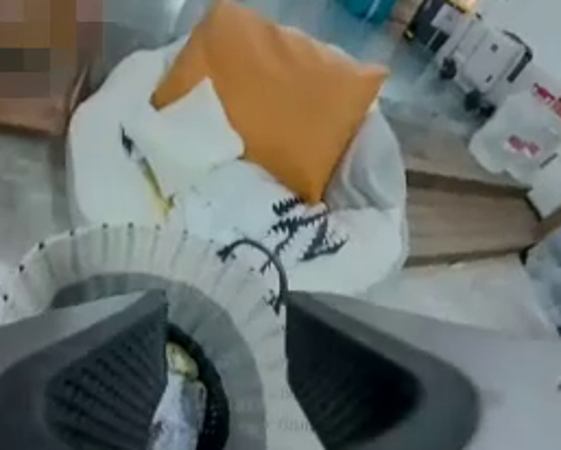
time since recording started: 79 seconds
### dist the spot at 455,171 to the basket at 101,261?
I get 1.66 meters.

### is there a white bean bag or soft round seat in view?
yes

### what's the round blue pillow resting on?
the big pillow is orange and square-ish, not round and blue

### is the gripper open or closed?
open

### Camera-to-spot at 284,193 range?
That's 0.83 meters.

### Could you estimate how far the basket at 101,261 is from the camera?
0.47 meters or so.

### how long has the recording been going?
79 seconds

